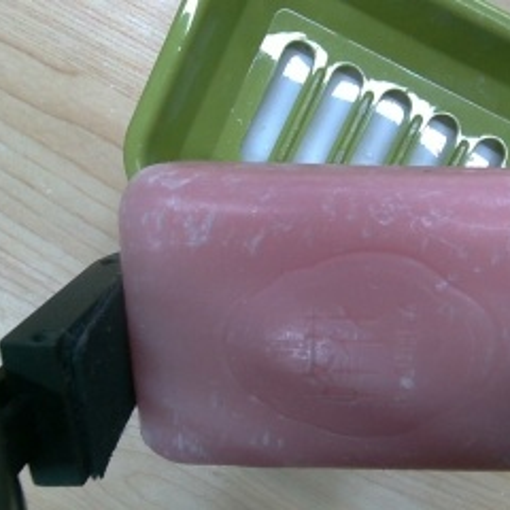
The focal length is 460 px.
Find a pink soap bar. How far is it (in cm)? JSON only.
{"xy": [362, 302], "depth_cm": 6.6}
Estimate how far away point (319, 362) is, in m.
0.068
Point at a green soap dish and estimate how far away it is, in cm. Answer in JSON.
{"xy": [355, 81], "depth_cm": 14.6}
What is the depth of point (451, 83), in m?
0.140
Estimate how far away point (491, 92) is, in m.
0.139
